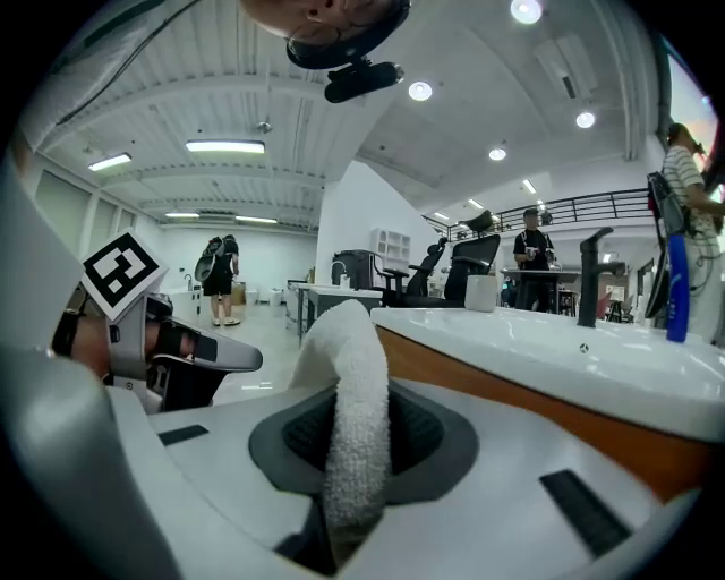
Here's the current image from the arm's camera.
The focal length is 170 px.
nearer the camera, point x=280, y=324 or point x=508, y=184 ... point x=280, y=324
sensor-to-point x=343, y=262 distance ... 2.62 m
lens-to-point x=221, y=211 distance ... 4.24 m
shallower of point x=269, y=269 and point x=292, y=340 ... point x=292, y=340
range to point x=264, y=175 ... 2.70 m
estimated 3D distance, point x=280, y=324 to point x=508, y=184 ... 9.04 m
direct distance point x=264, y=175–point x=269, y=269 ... 3.45 m
